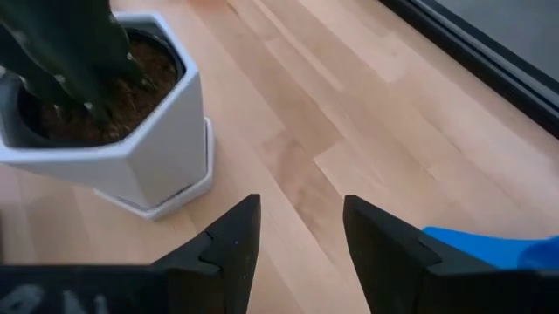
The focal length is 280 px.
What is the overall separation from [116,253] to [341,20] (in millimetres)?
407

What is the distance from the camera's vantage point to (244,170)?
1.008 ft

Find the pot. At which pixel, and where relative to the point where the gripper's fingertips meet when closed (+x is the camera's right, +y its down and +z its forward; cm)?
(122, 166), offset (-10.7, -1.2, 6.5)

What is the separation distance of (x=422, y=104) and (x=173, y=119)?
29.0cm

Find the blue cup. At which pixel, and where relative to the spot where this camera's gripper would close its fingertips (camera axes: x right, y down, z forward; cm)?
(493, 244), offset (17.4, 5.8, 13.1)

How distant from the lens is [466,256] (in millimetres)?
62

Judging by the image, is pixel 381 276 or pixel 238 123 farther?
pixel 238 123

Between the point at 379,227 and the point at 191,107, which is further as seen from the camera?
the point at 191,107

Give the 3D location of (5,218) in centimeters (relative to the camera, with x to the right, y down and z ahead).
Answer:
(-28.2, 6.5, 28.8)

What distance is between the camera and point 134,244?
27.4 centimetres

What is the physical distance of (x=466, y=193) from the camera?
29.0 centimetres

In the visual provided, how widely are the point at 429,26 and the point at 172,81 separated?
35.1cm

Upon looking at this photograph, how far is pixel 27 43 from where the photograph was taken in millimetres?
127

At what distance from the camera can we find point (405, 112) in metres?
0.335

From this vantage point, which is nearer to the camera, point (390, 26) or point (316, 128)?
point (316, 128)

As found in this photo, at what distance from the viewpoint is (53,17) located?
5.21 inches

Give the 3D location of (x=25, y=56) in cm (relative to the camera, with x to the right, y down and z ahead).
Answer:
(-13.6, -5.4, 15.0)

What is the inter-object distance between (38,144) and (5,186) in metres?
0.200

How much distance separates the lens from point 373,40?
0.389 meters
